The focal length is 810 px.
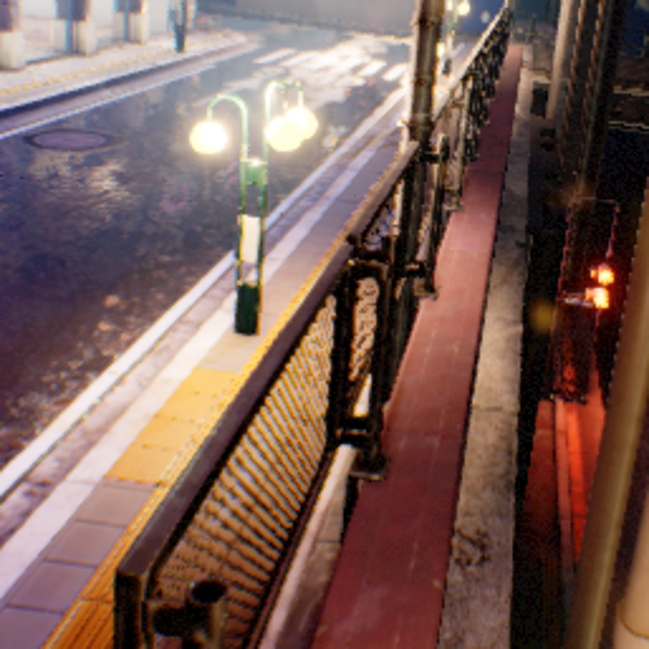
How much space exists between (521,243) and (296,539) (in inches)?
269

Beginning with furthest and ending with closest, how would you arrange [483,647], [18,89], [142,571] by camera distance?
[18,89]
[483,647]
[142,571]

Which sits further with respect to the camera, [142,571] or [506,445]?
[506,445]

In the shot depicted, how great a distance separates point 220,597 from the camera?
1.93m

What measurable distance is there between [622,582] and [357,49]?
25946 mm

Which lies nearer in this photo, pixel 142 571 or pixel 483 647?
pixel 142 571

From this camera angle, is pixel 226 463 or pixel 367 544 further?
pixel 367 544

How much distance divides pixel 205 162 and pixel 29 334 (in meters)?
6.14

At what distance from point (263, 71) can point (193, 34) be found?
520 cm

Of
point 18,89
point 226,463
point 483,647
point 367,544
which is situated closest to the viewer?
point 226,463

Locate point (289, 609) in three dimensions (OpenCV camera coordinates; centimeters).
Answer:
(-13, 156, 507)

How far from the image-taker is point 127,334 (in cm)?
842

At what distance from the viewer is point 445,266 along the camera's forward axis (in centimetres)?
706

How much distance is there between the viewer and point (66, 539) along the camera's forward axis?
18.5 feet

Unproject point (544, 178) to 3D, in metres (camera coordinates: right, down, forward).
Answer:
(4.20, -2.79, 14.75)

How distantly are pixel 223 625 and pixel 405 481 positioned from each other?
100 inches

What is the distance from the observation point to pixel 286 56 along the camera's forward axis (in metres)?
25.0

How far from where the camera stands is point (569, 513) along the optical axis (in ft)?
49.9

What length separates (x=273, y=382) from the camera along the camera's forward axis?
9.50 ft

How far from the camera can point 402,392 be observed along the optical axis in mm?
5195

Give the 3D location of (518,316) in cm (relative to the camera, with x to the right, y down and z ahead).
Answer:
(197, -8, 799)

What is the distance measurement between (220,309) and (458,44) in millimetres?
26508

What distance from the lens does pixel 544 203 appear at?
1266 cm
